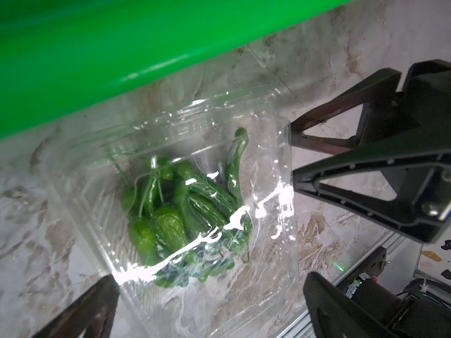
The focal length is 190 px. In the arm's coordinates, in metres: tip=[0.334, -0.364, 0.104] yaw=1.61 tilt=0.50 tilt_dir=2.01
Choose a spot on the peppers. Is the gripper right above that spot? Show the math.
Peppers: pixel (168, 222)
Spot straight below the gripper: (177, 223)
Offset right in the image ≈ -0.007 m
Offset up in the image ≈ 0.002 m
Image right, in the arm's axes = (cos(yaw), sin(yaw)) = (cos(1.61), sin(1.61)) = (-0.039, 0.999)
Image up, in the arm's axes = (-sin(yaw), cos(yaw)) = (-0.999, -0.039)
Move = offset right × image right + offset up × image up = -0.007 × (-0.039, 0.999) + 0.002 × (-0.999, -0.039) = (-0.002, -0.007) m
Goal = tip + move = (0.334, -0.364) + (-0.002, -0.007) = (0.332, -0.371) m
Length of the move = √((-0.002)² + (-0.007)²) = 0.007 m
Lined up (within 0.02 m)? 0.007 < 0.02, so yes
